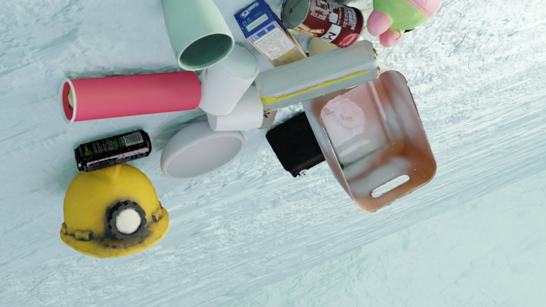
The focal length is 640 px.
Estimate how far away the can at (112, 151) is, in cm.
117.8
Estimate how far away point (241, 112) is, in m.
1.169
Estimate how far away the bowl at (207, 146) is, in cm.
127.8
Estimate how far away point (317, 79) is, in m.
1.037
